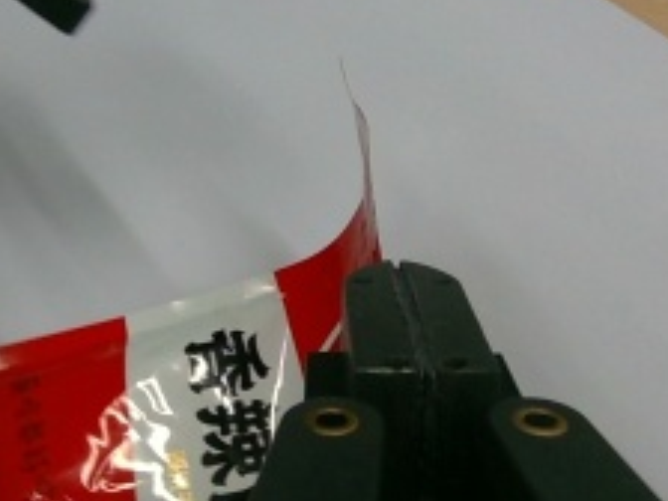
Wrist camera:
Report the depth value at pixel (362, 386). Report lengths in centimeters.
Pixel (362, 386) sits about 8.2 cm away.
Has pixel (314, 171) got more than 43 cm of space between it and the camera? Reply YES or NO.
NO
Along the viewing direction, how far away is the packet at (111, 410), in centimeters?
It's 21.3 cm away.
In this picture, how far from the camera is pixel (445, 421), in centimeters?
Around 8.1 cm.
